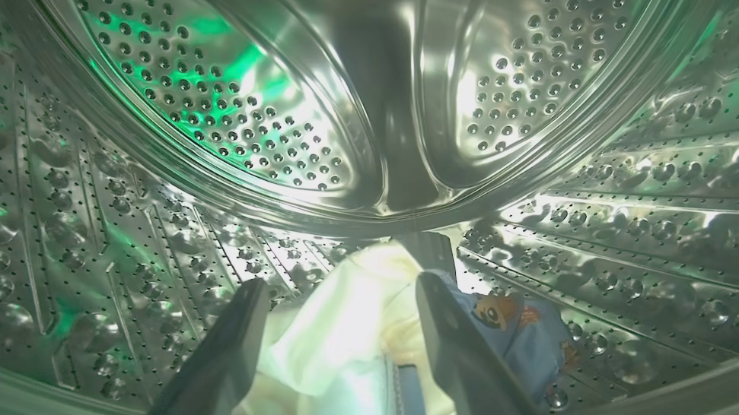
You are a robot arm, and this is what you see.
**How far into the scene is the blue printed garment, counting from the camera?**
26.5 cm.

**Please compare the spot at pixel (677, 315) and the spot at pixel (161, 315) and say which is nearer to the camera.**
The spot at pixel (677, 315).

